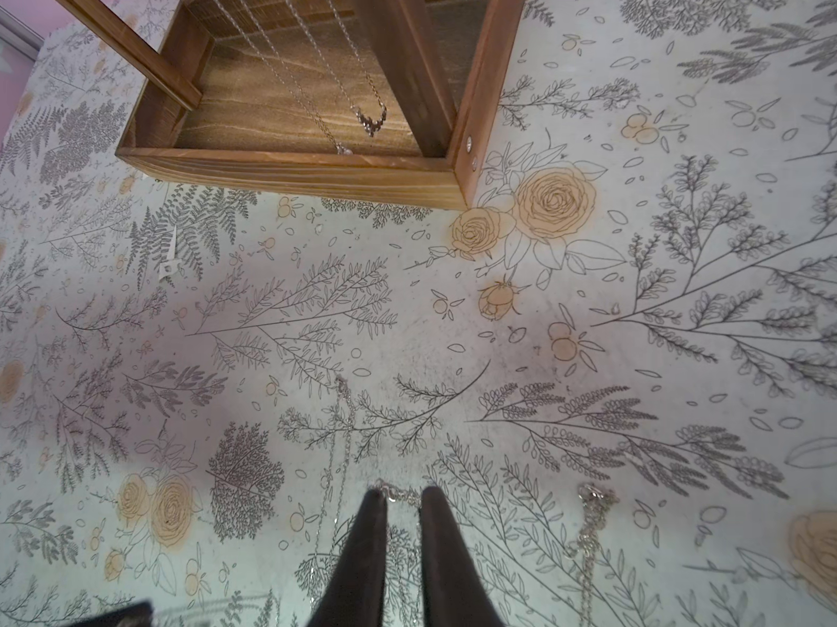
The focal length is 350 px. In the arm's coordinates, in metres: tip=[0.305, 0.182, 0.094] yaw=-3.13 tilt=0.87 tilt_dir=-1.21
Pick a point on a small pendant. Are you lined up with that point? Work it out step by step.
Small pendant: pixel (366, 121)
Spot straight below the gripper: (460, 486)
Gap right in the picture: about -0.052 m
Gap up in the picture: about 0.202 m
Picture right, in the arm's axes = (cos(yaw), sin(yaw)) = (cos(-3.13), sin(-3.13)) = (-1.000, -0.012)
Picture up, in the arm's axes = (-sin(yaw), cos(yaw)) = (0.012, -1.000)
Move = gap right * picture right + gap up * picture up = -0.052 * (-1.000, -0.012) + 0.202 * (0.012, -1.000) = (0.054, -0.201) m
Target = tip + move = (0.305, 0.182) + (0.054, -0.201) = (0.359, -0.019) m
Distance to move = sqrt(0.054^2 + (-0.201)^2) = 0.208 m
Lined up (within 0.02 m)? 0.208 >= 0.02, so no
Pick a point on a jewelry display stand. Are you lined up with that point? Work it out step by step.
Jewelry display stand: pixel (243, 117)
Spot straight below the gripper: (460, 486)
Gap right in the picture: about -0.162 m
Gap up in the picture: about 0.246 m
Picture right, in the arm's axes = (cos(yaw), sin(yaw)) = (cos(-3.13), sin(-3.13)) = (-1.000, -0.012)
Picture up, in the arm's axes = (-sin(yaw), cos(yaw)) = (0.012, -1.000)
Move = gap right * picture right + gap up * picture up = -0.162 * (-1.000, -0.012) + 0.246 * (0.012, -1.000) = (0.165, -0.244) m
Target = tip + move = (0.305, 0.182) + (0.165, -0.244) = (0.470, -0.062) m
Distance to move = sqrt(0.165^2 + (-0.244)^2) = 0.295 m
Lined up (within 0.02 m)? 0.295 >= 0.02, so no
